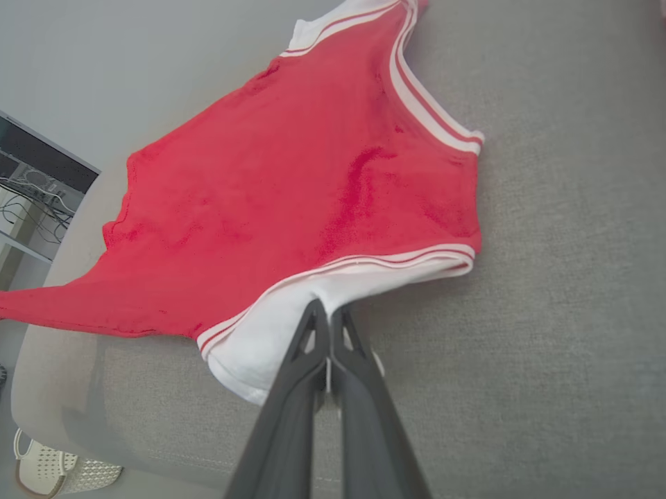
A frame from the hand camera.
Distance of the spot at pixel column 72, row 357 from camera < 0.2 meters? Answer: no
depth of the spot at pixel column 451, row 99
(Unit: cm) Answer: 23.3
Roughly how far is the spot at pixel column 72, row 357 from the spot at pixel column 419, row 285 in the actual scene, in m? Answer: 0.416
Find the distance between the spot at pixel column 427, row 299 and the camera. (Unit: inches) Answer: 7.4
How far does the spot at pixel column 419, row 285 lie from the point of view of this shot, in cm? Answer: 19.4
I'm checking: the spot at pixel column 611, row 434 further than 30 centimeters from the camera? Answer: no
